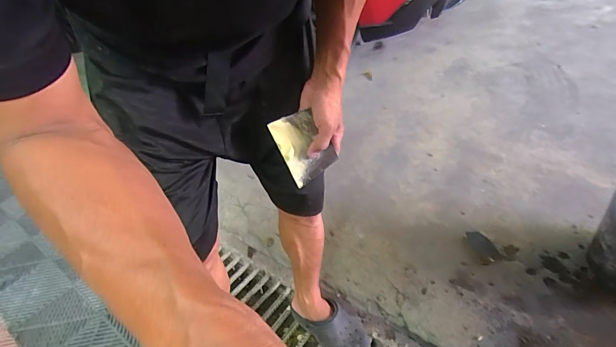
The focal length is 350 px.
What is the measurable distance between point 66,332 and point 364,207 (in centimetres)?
102.2

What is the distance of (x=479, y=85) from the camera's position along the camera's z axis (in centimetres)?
202.6

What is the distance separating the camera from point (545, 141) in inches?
61.25

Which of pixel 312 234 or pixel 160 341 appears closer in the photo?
pixel 160 341

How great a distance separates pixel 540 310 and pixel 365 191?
64.9 centimetres

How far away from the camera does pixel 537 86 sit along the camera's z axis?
6.487ft

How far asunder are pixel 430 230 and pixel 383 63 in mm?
1604

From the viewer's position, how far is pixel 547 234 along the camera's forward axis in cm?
114.6

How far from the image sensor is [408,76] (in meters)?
2.261

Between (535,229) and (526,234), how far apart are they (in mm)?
41

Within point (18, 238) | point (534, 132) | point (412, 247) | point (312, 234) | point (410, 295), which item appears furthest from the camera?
point (534, 132)

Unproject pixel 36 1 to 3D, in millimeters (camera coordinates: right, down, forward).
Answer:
(-172, -109, 224)

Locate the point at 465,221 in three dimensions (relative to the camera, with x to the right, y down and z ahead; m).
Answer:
(0.536, 0.163, 1.208)

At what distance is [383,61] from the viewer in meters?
2.504

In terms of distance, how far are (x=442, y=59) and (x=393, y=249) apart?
1862mm

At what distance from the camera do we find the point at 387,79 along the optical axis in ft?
7.277

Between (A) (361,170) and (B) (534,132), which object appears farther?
(B) (534,132)

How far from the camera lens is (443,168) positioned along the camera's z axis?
1.457 m

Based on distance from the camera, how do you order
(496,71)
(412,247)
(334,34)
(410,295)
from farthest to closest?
(496,71), (412,247), (410,295), (334,34)

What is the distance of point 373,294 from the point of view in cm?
105.4

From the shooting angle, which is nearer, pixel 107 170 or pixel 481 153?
pixel 107 170

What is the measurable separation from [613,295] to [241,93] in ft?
3.635

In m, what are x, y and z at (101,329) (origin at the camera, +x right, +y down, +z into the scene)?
(-0.612, 0.462, 1.048)
